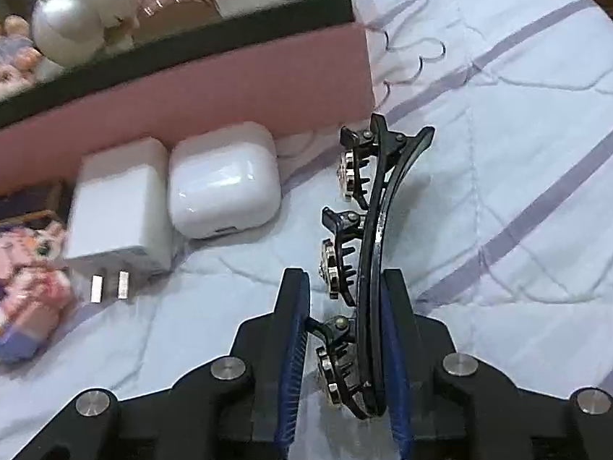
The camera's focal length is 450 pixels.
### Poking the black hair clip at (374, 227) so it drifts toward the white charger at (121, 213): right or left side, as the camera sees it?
right

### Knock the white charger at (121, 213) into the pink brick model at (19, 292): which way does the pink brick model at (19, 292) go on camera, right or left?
left

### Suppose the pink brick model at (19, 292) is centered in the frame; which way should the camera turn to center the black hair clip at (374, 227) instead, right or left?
right

